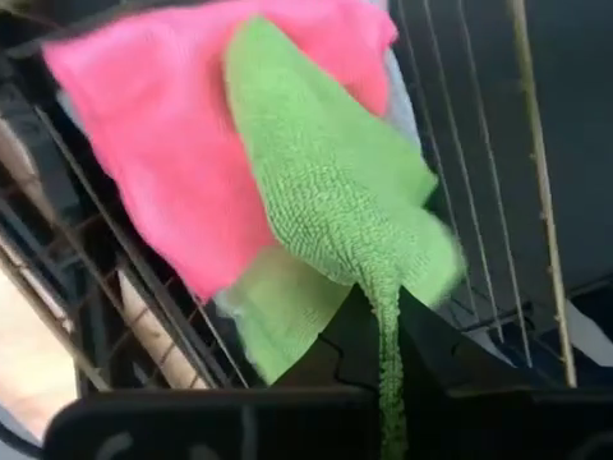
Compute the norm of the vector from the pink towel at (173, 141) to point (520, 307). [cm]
29.1 centimeters
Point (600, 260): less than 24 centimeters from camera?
No
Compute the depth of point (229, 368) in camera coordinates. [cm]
29.3 centimeters
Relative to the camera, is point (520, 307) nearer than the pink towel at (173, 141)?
No
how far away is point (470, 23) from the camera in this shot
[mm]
249 millimeters
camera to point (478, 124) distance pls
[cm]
27.3 centimeters
